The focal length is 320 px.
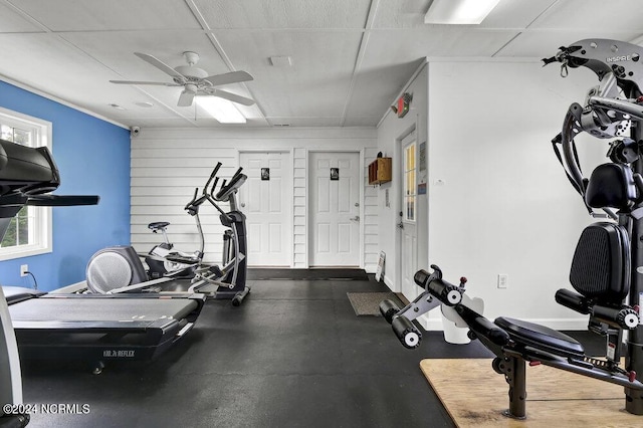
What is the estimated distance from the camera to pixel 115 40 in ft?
8.61

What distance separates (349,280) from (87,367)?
3317mm

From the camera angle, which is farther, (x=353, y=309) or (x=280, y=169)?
(x=280, y=169)

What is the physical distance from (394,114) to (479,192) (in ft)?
5.89

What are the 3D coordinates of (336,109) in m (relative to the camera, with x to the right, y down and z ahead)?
(0.21, -1.49, 4.53)

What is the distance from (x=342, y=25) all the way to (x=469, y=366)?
266cm

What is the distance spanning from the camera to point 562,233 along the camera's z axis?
2941 millimetres

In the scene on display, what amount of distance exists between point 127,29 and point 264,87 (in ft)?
4.92

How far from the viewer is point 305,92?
3.88 m

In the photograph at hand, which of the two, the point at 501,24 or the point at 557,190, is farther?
the point at 557,190

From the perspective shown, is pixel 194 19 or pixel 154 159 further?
pixel 154 159

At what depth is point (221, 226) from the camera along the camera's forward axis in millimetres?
5508

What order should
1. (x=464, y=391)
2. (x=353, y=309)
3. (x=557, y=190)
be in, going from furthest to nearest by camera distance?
1. (x=353, y=309)
2. (x=557, y=190)
3. (x=464, y=391)

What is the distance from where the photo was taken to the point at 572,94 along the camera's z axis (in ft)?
9.65

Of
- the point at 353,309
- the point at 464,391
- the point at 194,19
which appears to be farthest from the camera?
the point at 353,309

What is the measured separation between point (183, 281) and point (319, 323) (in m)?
2.58

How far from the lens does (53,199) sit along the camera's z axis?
120 centimetres

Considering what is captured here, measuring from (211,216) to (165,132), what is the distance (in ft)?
5.46

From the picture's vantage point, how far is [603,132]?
1.73 m

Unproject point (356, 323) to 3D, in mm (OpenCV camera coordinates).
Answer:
(344, 1080, 3168)

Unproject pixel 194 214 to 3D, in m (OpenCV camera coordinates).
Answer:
(-1.86, 0.01, 4.68)

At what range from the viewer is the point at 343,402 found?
1.90 metres

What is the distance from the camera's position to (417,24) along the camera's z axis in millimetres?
2395
